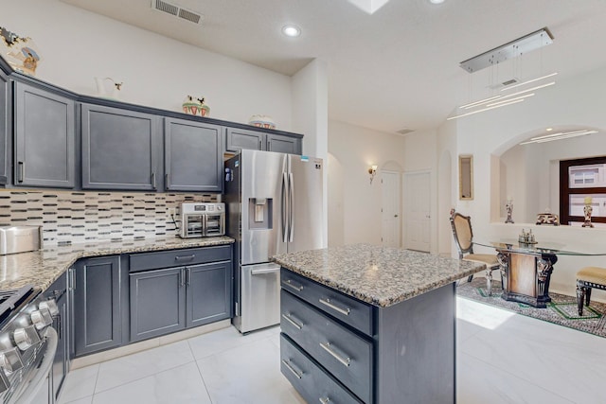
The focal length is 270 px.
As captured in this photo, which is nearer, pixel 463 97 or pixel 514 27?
pixel 514 27

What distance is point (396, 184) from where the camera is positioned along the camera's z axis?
7023 millimetres

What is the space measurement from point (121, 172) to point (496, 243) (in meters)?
4.35

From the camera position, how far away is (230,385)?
6.30 ft

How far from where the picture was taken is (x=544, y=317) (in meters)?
2.92

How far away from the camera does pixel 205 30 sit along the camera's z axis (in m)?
2.79

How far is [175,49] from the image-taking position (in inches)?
117

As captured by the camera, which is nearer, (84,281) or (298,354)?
(298,354)

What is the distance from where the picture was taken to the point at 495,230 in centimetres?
445

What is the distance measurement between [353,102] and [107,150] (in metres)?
3.80

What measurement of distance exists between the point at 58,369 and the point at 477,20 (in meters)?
4.31

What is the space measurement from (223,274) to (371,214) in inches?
176

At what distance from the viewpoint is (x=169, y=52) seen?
116 inches

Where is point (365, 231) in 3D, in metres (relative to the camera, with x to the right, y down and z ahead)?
(1.45, 0.69, 6.26)

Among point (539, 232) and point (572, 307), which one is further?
point (539, 232)

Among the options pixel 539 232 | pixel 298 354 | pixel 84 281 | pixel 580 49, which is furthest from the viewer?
pixel 539 232

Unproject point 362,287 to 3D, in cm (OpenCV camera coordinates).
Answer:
(26, 38, 119)

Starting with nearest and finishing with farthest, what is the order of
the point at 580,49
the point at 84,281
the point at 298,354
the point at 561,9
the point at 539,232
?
the point at 298,354, the point at 84,281, the point at 561,9, the point at 580,49, the point at 539,232

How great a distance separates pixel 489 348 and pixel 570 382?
0.53 metres

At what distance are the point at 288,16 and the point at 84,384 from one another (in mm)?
3448

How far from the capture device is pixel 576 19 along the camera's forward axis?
258cm

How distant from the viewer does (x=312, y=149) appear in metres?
3.31

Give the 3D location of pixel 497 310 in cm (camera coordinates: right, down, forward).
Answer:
(226, 127, 312)
